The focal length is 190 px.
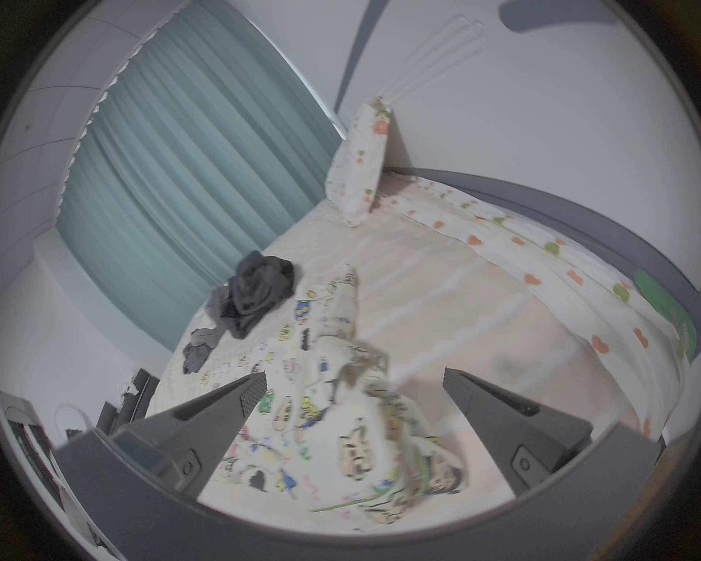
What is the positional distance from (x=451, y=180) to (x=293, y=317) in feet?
1.66

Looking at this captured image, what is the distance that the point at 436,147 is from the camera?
387mm

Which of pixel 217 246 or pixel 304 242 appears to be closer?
pixel 304 242

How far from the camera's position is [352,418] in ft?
0.44

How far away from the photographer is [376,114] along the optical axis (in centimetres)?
44.0

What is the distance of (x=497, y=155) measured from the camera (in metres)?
0.24

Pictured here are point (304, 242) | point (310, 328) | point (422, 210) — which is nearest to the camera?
point (310, 328)

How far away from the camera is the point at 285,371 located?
294mm

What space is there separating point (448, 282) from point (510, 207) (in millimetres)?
212

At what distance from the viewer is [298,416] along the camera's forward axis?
0.21 meters

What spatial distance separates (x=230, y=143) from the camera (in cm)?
106.4

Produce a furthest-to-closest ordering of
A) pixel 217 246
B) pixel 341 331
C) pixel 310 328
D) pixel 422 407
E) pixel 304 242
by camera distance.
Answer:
pixel 217 246 → pixel 304 242 → pixel 310 328 → pixel 341 331 → pixel 422 407

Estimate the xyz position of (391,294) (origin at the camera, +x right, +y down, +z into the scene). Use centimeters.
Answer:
(6.5, 2.1, 29.1)

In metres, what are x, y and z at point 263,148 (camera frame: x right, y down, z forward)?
(-0.641, -0.985, 1.152)

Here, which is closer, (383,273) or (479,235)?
(479,235)

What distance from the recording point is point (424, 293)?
0.839ft

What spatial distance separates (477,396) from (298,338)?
0.31 m

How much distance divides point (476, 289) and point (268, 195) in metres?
1.54

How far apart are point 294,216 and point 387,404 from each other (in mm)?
1555

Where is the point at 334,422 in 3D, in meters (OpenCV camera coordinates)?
(-0.013, 0.123, 0.142)

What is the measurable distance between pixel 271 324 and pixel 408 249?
1.197 ft

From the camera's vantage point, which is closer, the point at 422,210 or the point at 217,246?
the point at 422,210

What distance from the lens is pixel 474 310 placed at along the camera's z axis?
0.20m
